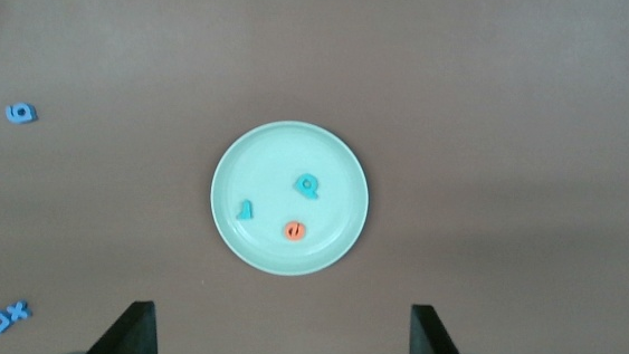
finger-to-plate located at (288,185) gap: 399 mm
